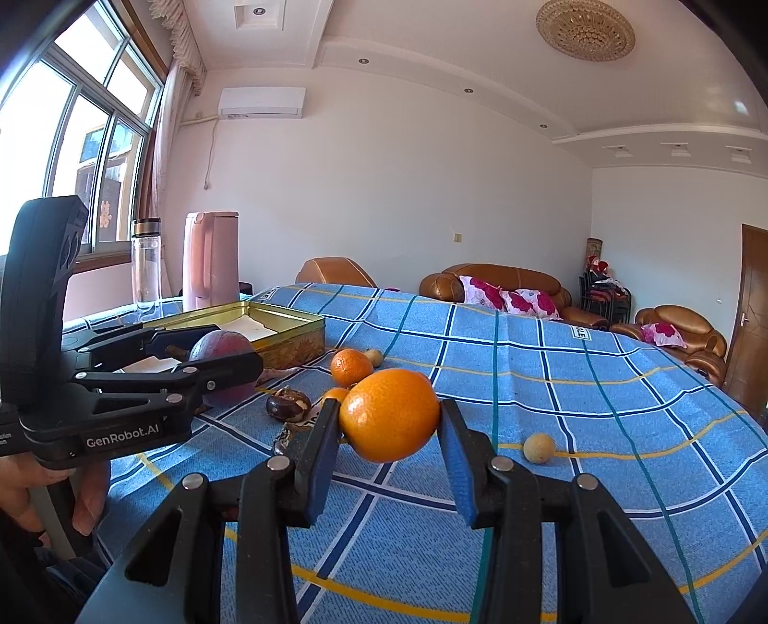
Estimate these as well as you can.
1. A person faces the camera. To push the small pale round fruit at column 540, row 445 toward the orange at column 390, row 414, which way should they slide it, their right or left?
Right
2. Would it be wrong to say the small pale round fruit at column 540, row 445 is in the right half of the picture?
No
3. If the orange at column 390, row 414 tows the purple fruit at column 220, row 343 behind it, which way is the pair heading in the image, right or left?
Right
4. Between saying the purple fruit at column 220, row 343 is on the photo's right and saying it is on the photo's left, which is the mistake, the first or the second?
The first
